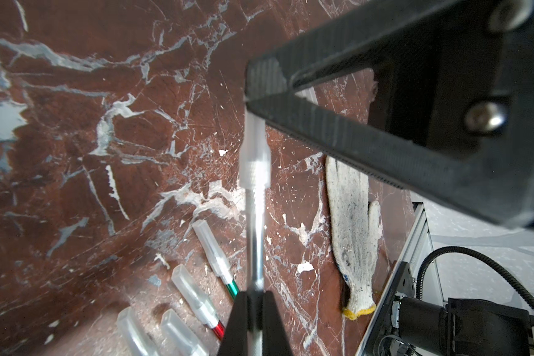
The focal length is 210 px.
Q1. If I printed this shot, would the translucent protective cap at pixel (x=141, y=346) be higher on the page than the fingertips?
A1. No.

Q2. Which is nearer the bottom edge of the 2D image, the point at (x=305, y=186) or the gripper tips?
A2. The gripper tips.

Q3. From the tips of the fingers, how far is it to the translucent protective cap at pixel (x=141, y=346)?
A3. 0.07 m.

